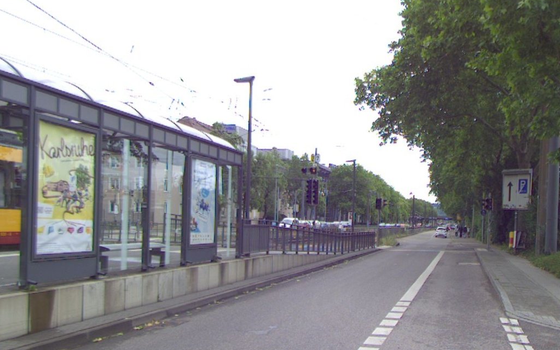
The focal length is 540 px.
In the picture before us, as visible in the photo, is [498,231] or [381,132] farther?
[498,231]

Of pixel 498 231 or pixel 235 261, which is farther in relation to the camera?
pixel 498 231

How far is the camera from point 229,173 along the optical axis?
1290 inches

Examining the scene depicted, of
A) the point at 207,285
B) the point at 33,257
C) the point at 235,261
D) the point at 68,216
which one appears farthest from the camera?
the point at 235,261

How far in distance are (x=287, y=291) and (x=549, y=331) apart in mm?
5524

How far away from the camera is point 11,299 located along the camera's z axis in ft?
21.7

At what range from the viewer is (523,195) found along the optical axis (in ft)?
89.0

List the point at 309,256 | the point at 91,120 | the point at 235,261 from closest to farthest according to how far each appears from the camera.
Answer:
the point at 91,120
the point at 235,261
the point at 309,256

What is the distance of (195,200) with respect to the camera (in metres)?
11.5

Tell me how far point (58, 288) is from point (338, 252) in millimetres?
16454

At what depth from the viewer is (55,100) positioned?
769cm

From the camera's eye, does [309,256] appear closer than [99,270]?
No

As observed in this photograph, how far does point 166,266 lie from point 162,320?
6.05 ft

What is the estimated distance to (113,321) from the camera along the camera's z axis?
777 centimetres

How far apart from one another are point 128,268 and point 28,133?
9.84 feet

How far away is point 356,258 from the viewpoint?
70.8 feet

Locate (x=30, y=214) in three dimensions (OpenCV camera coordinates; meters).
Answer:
(-3.22, 0.51, 7.17)

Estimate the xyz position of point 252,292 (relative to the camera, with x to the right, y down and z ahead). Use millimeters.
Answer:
(-574, 2413, 11292)

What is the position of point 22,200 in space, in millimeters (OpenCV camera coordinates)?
(-3281, 329, 7096)

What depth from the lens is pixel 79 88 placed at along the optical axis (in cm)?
865

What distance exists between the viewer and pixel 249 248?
1419cm

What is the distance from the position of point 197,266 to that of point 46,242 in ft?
13.6

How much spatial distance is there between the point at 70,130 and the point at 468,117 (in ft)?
106
